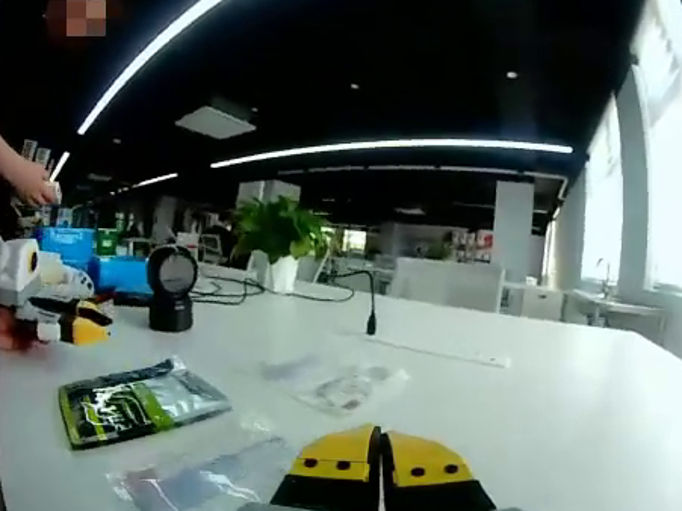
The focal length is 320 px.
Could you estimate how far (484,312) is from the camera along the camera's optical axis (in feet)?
3.30

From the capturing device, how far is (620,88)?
1647mm

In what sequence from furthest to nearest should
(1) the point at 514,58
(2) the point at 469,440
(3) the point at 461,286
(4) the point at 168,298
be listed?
(1) the point at 514,58 → (3) the point at 461,286 → (4) the point at 168,298 → (2) the point at 469,440

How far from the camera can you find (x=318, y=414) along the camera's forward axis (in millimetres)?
269

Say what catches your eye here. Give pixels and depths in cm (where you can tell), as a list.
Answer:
- scanner (171, 289): 46.9 cm
- clear packet (201, 484)
- black-and-green packet (139, 399): 21.7 cm
- plant (282, 227): 99.0 cm

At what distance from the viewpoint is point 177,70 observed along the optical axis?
286.2cm

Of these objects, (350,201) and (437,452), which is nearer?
(437,452)

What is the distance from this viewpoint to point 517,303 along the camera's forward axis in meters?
2.76

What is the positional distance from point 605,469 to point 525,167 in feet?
16.62

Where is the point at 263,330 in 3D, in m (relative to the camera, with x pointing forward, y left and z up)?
(0.545, 0.138, -0.129)

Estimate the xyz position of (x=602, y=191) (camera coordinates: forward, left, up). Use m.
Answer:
(2.423, -2.610, 0.720)

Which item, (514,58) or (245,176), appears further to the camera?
(245,176)

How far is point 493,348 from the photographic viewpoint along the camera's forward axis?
53.0 cm

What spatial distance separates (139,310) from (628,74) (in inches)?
123.66

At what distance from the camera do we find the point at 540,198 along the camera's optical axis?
4.58 m

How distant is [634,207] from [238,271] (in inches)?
101.58

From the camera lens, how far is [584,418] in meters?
0.23

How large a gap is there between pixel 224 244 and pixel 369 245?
2.31m
